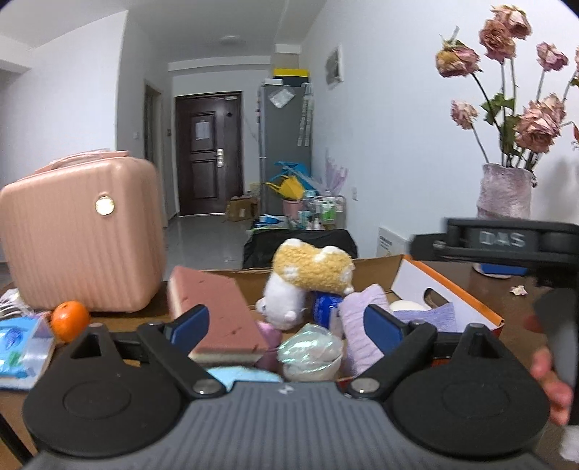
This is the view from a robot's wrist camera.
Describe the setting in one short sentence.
It is an indoor room with white walls, where items sit on a brown tabletop and a dark door is visible in the background.
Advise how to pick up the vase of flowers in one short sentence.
Hold the vase firmly around its body and keep it upright, taking care not to knock the tall flower stems.
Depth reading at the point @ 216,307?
It's roughly 24.1 cm from the lens.
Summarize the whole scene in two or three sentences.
An open cardboard box filled with assorted items, including a plush toy and a crumpled clear plastic bag, sits on a table. A pink hard-shell case and a small orange ball-like object are on the left, and a vase of pinkish flowers is on the right. Black gripper parts fill the foreground, and a hand is partly visible at the right edge.
